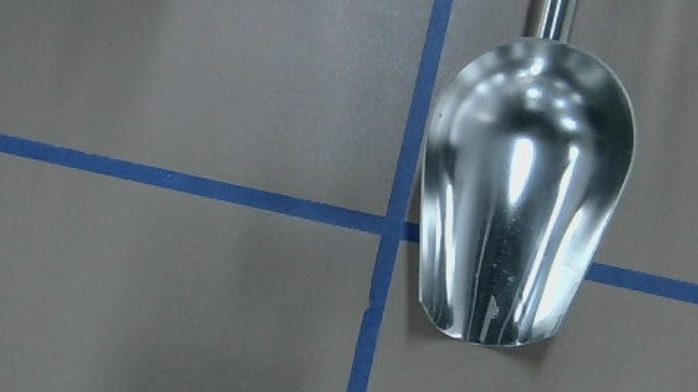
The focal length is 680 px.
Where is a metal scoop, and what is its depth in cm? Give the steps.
Position in the image: (529, 128)
Edges: (431, 118), (633, 132)
Span in the image = √((633 − 431)² + (132 − 118)²) = 202 px
Actual span ≈ 9.2 cm
Distance = focal length × actual span / span in the image = 680 × 9.2 / 202 = 31.0 cm
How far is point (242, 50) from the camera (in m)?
0.370
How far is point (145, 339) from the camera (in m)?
0.352
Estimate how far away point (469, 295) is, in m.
0.329
